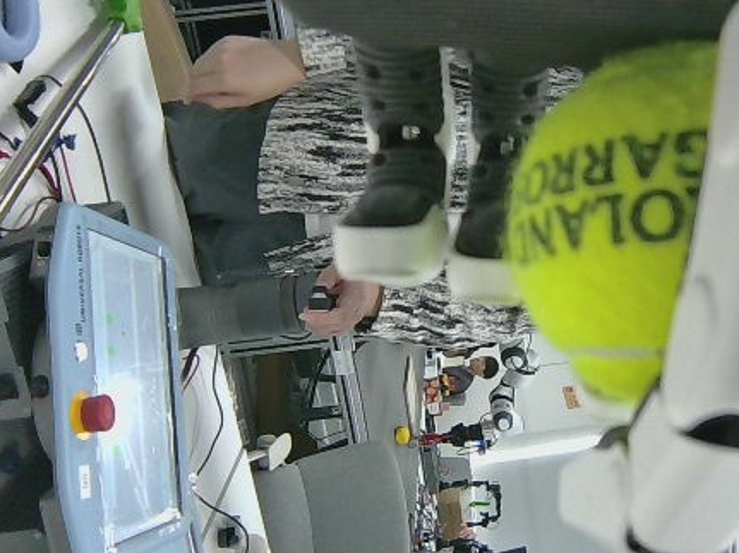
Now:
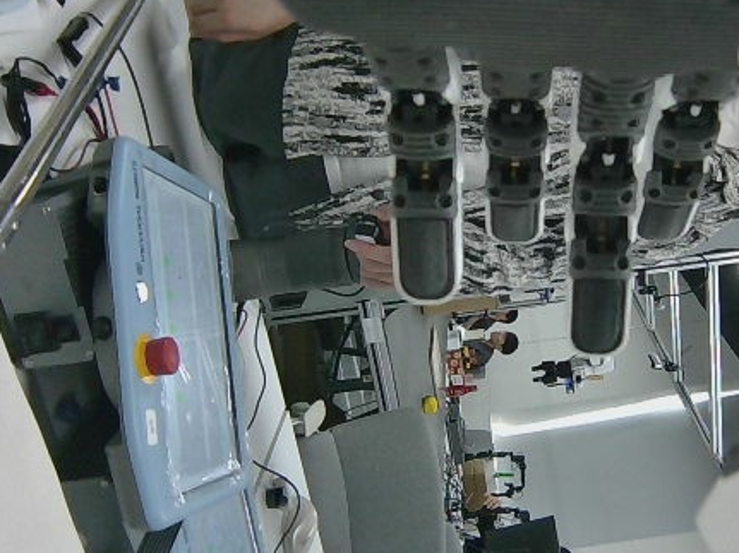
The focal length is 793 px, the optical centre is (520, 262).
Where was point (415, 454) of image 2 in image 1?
[381, 487]
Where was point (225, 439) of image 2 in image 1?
[166, 487]
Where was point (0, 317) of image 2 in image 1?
out of view
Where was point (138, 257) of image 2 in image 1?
[78, 318]
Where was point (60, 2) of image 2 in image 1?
[17, 69]
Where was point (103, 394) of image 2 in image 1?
[40, 449]
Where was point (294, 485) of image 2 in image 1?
[244, 525]
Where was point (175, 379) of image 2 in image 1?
[112, 433]
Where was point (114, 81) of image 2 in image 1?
[70, 139]
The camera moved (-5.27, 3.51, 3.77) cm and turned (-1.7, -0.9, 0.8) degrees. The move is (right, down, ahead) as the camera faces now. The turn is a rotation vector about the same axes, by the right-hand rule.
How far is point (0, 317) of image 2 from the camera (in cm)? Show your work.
Same point in image 1: out of view, so can't triangulate
Depth by eye ≈ 57.5 cm
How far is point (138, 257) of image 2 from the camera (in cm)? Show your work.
Same point in image 1: (78, 318)
Lens distortion: small
Without the rotation = (78, 318) rotated by (1.7, 0.9, -0.8) degrees = (96, 300)
Disparity in y = 300 - 257 = 43 px
Pixels from centre = 300 - 262 = 38 px
Depth = (focal length × move down - pixels from centre × move ahead) / disparity = (793 × 3.51 - 38 × 3.77) / 43 = (2783.43 - 143.26) / 43 = 2640.17 / 43 = 61.4 cm
